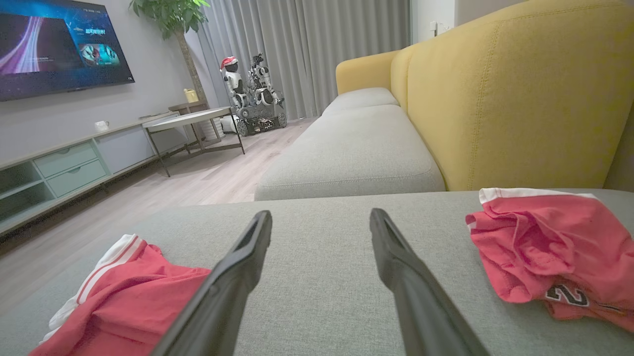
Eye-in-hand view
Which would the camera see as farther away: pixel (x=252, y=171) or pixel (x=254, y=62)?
Pixel (x=254, y=62)
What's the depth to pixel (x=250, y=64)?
~3.67 metres
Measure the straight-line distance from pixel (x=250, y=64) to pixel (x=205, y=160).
~1.97 metres
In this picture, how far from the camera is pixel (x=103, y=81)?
~2.20 metres
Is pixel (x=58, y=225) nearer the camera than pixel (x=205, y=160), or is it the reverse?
Pixel (x=58, y=225)
